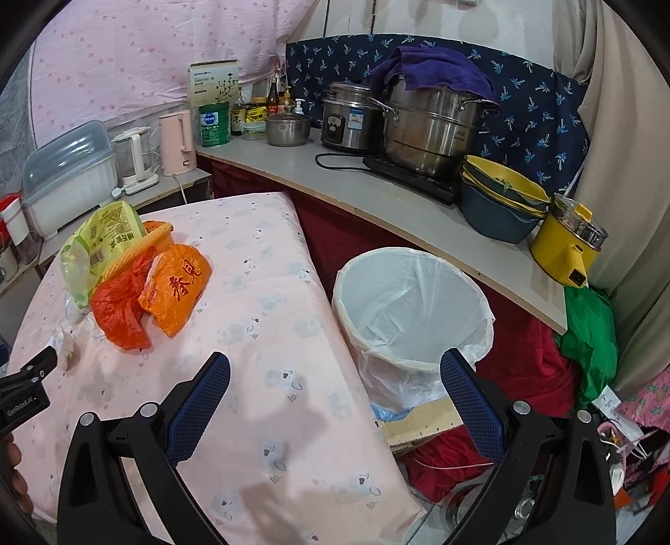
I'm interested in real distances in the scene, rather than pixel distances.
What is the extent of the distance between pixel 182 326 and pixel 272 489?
23.2 cm

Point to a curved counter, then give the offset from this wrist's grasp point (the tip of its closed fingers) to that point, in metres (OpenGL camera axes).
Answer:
(377, 196), offset (0.092, 0.234, -0.448)

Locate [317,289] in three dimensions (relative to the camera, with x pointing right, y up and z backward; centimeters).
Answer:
(-2.9, -1.0, -37.8)

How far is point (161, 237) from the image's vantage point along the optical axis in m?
0.326

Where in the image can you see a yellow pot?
(569, 243)

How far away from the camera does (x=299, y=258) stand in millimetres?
422

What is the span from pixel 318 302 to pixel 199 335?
0.167 m

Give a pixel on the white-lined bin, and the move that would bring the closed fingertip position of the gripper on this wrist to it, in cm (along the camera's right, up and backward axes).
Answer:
(413, 310), offset (15.5, -2.2, -38.7)

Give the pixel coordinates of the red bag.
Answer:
(119,308)

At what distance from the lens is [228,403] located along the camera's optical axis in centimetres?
23.9

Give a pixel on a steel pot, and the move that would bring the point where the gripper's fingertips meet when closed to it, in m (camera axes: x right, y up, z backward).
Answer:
(431,125), offset (0.228, 0.415, -0.388)

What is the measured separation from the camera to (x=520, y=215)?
17.07 inches

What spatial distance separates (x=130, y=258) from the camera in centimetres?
28.0

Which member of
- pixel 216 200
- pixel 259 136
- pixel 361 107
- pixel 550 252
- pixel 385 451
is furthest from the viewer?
pixel 259 136

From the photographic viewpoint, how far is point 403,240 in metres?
0.510

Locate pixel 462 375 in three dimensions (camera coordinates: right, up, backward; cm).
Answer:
(4.7, -3.5, -8.5)

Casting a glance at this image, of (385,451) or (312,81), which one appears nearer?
(385,451)

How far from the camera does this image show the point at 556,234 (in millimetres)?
404

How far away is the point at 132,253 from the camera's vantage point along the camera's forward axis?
0.283 meters

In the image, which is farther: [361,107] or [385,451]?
[361,107]

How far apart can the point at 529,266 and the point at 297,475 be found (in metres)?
0.572

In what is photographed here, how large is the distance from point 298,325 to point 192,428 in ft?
0.838
